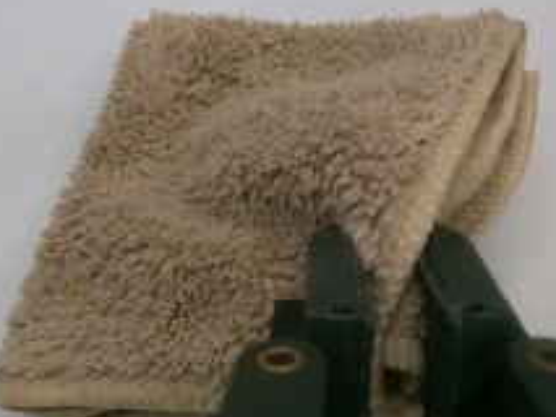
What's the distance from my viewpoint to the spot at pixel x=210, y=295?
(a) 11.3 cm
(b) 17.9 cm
a
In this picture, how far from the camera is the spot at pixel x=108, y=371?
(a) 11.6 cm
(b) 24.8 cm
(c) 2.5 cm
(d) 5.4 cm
a
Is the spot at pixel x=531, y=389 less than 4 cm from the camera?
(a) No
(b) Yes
a
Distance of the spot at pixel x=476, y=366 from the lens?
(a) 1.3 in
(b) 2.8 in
b
